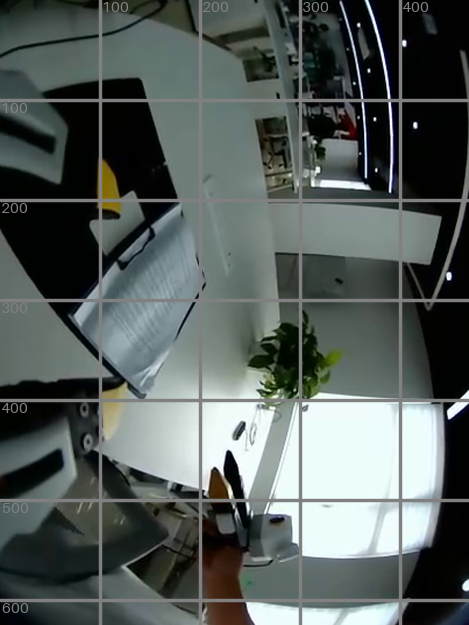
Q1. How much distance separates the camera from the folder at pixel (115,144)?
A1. 0.27m

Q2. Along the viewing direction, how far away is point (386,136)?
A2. 3.80m

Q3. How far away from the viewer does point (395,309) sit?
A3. 3.02m

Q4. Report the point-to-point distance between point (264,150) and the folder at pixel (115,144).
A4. 4.10m

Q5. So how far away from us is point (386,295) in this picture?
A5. 3.21m

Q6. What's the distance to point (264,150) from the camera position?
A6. 3.46m

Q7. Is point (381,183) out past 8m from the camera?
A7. no

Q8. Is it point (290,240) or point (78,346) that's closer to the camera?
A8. point (78,346)

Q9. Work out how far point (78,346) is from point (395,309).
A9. 3.74m

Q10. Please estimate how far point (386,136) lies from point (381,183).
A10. 1.39m

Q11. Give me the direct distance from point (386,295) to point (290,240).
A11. 1.74m

